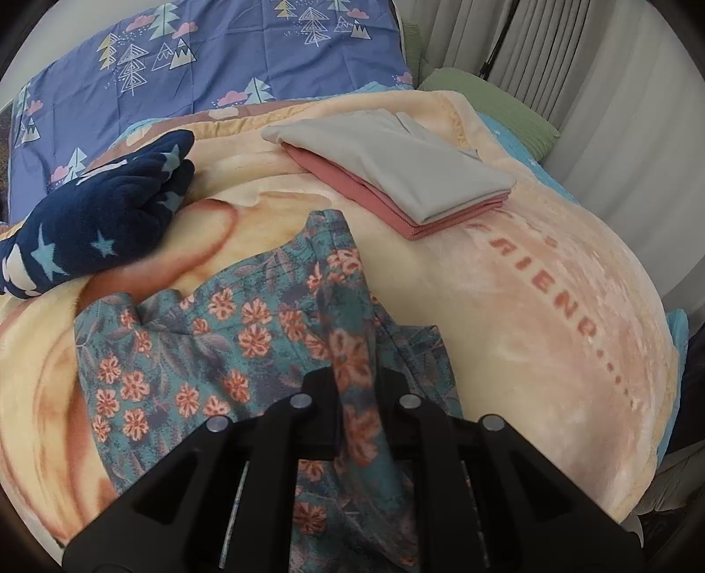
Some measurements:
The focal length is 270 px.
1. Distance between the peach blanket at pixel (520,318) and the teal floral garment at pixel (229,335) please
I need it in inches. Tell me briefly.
I get 8.5 inches.
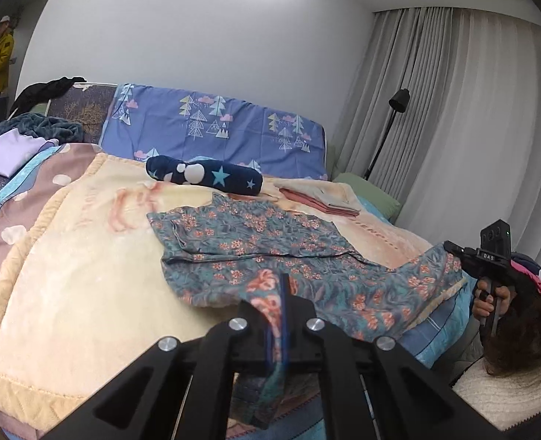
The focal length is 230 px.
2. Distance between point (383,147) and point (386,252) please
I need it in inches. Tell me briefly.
I get 48.0 inches.
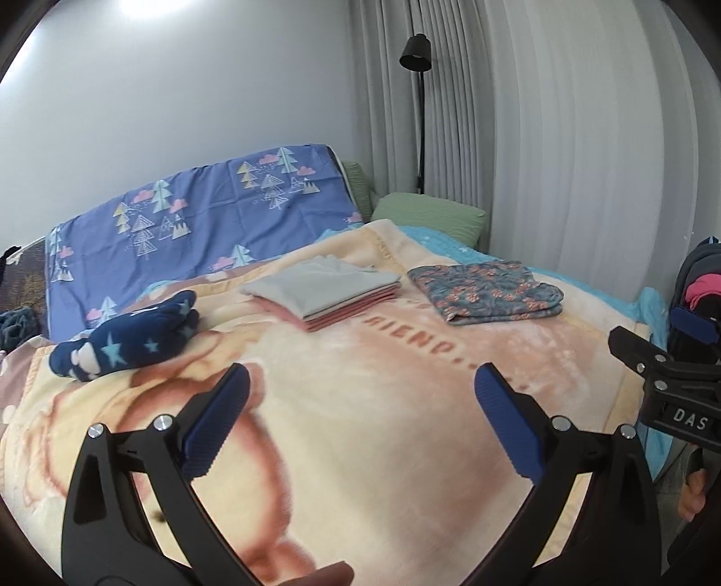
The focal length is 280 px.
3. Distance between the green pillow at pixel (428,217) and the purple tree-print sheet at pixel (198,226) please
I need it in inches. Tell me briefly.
I get 36.8 inches.
